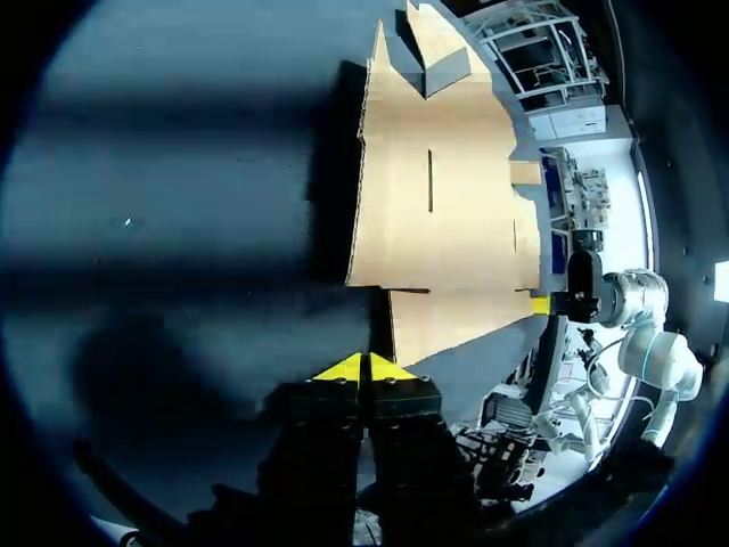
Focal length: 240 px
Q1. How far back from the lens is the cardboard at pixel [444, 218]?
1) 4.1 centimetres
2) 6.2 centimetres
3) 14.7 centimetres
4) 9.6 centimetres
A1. 3

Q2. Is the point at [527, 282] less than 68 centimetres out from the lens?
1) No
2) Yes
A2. 2

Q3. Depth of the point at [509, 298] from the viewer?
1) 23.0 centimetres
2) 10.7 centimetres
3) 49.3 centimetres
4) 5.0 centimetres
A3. 1

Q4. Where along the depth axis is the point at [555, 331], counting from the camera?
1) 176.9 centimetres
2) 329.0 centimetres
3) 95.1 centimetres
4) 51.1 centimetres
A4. 3

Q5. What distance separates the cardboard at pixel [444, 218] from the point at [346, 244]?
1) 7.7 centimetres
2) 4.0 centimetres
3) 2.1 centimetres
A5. 1

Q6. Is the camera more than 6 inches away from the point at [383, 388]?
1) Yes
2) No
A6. 2

